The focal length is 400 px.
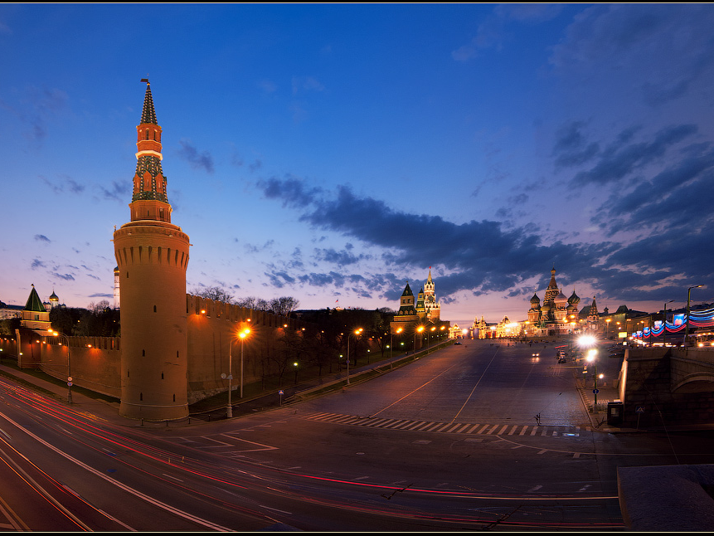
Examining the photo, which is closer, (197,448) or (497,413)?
(197,448)

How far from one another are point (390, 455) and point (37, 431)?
28.3 m

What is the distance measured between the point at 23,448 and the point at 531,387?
52401mm

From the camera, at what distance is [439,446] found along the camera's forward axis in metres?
28.0

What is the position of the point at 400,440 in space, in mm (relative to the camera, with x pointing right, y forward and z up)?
(3179, 29961, -12770)

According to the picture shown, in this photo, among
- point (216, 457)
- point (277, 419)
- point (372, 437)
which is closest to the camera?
point (216, 457)

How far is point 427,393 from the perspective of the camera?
51.0 m

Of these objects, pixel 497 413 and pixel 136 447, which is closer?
pixel 136 447

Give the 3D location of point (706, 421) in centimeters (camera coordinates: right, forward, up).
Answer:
(3077, 3661, -1358)

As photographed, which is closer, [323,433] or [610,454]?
[610,454]

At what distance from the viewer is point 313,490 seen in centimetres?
1920

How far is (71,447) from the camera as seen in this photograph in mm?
26836

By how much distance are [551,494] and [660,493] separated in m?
10.7

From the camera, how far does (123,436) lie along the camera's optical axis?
100 feet

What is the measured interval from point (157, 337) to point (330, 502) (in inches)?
1066

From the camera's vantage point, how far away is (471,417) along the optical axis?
3802 cm

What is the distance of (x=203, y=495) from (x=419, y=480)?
1058cm

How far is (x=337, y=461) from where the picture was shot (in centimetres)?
2452

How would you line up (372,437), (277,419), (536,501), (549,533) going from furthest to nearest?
(277,419)
(372,437)
(536,501)
(549,533)

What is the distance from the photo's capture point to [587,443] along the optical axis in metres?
28.8

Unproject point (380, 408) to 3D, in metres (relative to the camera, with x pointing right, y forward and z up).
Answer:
(2.34, 42.53, -14.84)

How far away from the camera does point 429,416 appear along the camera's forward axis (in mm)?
38977

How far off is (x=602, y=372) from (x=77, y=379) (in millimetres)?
78127
